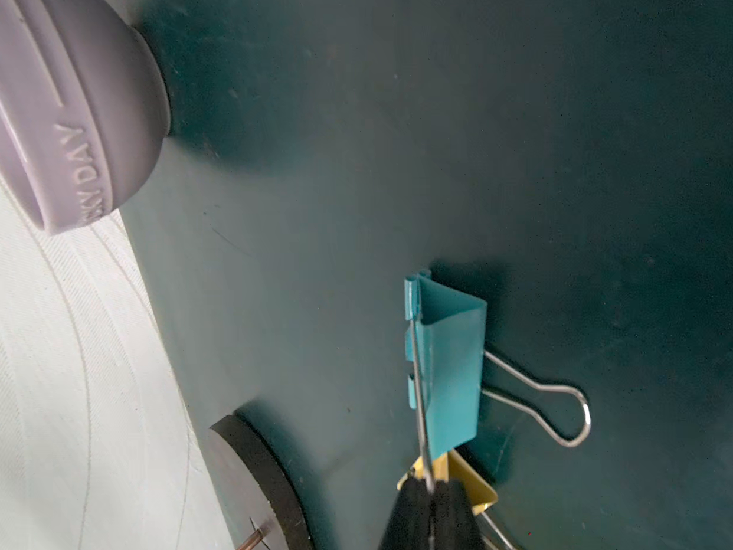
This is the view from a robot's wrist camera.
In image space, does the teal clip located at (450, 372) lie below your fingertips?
No
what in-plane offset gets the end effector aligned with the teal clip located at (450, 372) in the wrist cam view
0.008 meters right / 0.015 meters up
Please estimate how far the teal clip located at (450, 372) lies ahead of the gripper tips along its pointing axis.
About 0.028 meters
